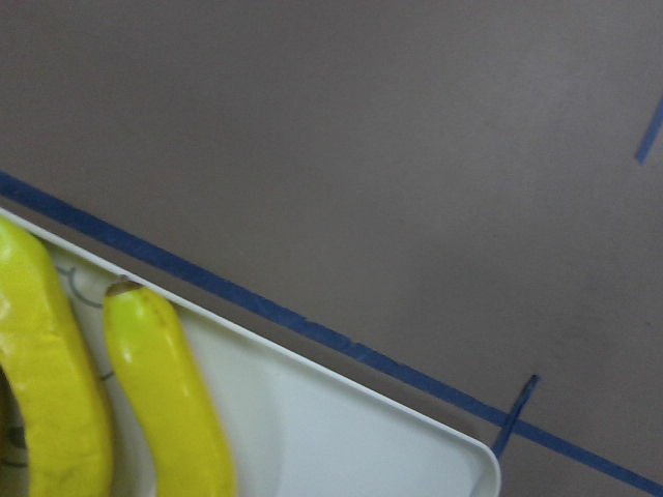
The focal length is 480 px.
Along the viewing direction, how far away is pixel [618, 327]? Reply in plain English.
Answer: In this image, the depth of pixel [618, 327] is roughly 0.351 m.
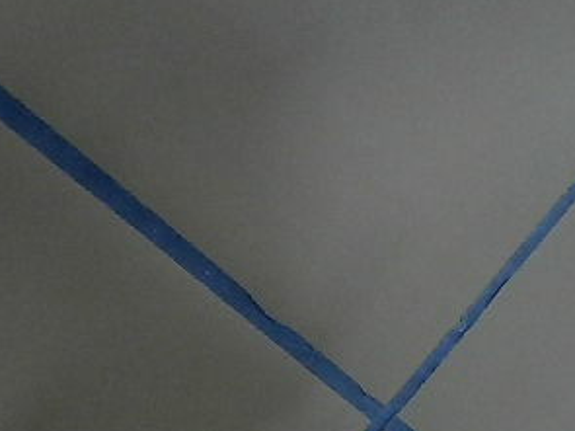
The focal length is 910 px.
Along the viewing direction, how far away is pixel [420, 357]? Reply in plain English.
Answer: In this image, the depth of pixel [420, 357] is roughly 0.461 m.
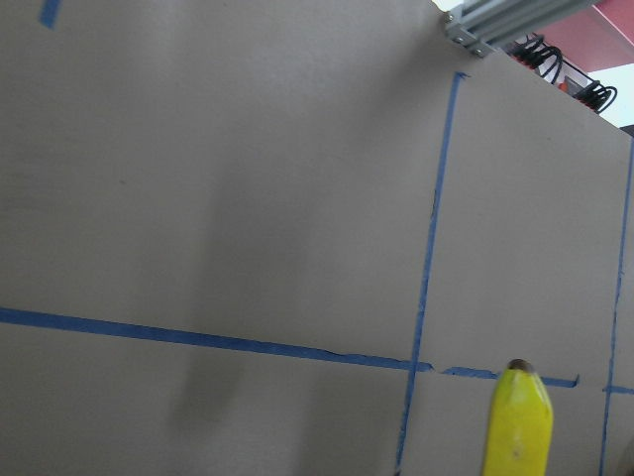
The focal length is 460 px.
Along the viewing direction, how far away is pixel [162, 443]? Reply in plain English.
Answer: In this image, the depth of pixel [162, 443] is roughly 0.361 m.
